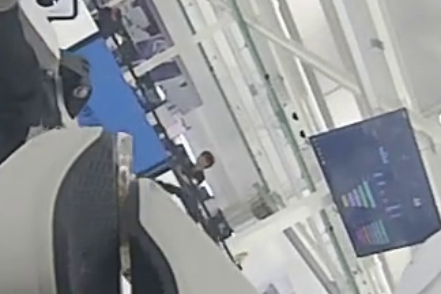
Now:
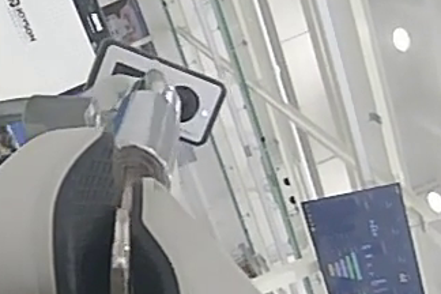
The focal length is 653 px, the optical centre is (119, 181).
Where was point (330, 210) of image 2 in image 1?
[339, 141]
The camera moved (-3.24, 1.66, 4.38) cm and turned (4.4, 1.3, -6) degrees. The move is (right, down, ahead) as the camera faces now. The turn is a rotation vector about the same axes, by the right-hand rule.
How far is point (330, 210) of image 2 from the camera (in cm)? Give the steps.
In image 1: (339, 141)
Lens distortion: small
Without the rotation = (339, 141) rotated by (-4.4, -1.3, 6) degrees = (323, 213)
Parallax in x = 323 − 330 = -7 px, too small to triangulate
Depth ≈ 414.1 cm
